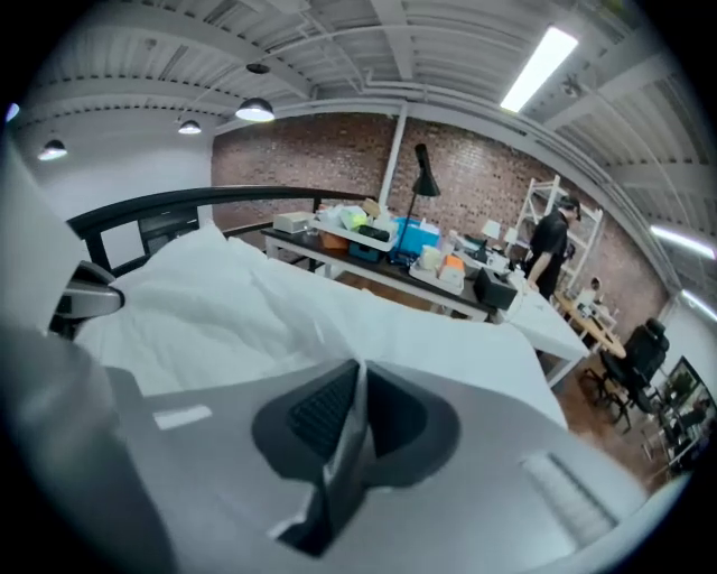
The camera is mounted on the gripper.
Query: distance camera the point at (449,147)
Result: Approximately 6.4 feet
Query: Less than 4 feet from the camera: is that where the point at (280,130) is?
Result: No
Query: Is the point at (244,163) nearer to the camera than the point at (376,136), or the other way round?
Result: The point at (376,136)
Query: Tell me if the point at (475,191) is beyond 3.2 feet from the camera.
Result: Yes
